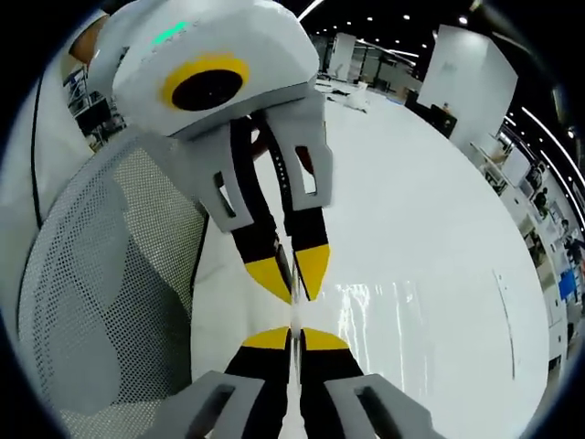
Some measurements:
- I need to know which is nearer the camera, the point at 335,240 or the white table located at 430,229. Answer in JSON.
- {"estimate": "point at 335,240"}
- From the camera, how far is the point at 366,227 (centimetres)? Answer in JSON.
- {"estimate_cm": 27.9}
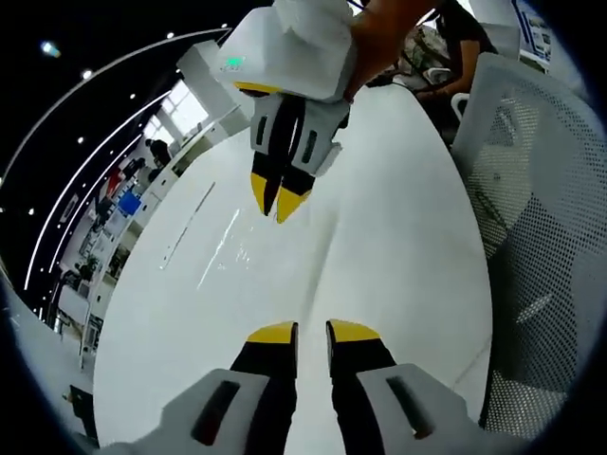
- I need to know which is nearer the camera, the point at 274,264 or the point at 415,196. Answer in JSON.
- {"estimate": "point at 415,196"}
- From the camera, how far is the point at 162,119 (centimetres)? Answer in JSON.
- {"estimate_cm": 402.9}
